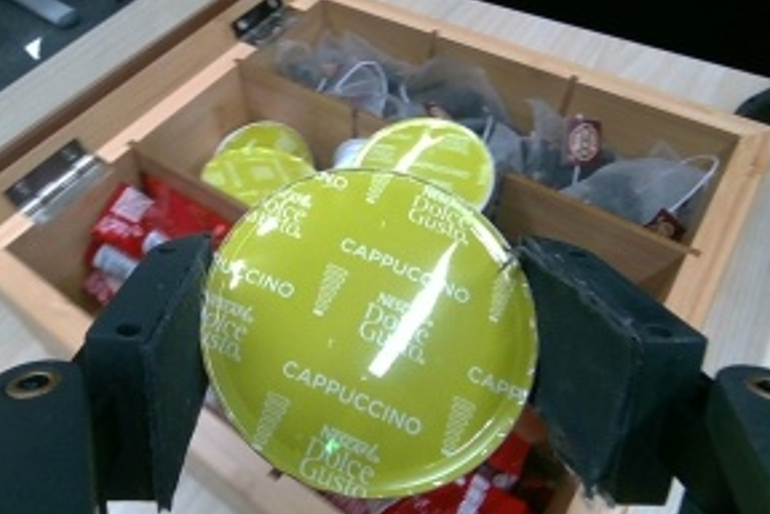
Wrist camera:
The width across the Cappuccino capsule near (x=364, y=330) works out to five centimetres.
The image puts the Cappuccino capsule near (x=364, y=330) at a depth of eight centimetres.
